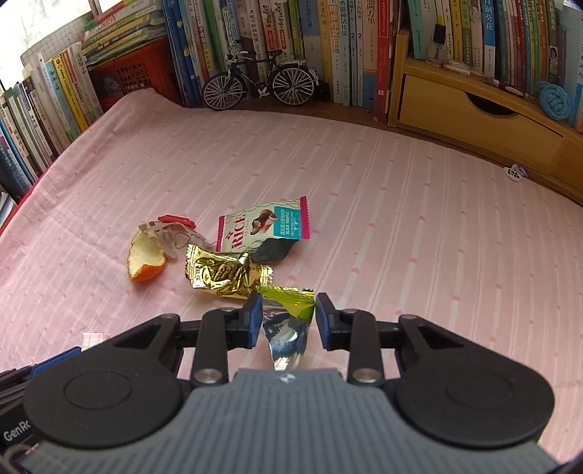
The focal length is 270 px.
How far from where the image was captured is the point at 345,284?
20.6 cm

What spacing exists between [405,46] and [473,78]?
99mm

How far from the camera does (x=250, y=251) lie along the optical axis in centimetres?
20.7

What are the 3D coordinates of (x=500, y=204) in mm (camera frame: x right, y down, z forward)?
(235, -31, 233)

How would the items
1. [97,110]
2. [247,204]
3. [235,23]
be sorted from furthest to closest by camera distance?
1. [97,110]
2. [235,23]
3. [247,204]

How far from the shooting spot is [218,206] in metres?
0.269

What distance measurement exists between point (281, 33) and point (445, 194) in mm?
307

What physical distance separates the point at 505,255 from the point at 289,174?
0.239 meters

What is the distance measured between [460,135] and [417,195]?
131 millimetres

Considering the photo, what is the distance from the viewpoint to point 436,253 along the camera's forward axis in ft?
0.691

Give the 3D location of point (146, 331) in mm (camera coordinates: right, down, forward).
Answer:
(-47, 33, 77)

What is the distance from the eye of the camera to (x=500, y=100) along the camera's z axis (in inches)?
8.86

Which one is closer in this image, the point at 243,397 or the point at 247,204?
the point at 243,397

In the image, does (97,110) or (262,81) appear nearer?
(262,81)

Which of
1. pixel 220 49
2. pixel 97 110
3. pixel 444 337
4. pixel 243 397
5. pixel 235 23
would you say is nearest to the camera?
pixel 243 397

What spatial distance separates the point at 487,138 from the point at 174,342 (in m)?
0.379

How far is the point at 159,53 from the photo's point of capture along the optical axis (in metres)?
0.349

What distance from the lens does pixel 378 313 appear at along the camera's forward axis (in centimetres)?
18.8

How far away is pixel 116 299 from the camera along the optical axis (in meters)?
0.214

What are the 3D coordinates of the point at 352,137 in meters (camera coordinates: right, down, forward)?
(0.080, -0.117, 0.317)

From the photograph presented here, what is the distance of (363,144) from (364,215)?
0.374ft

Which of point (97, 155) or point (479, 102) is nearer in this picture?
point (479, 102)

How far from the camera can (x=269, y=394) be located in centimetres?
5.0
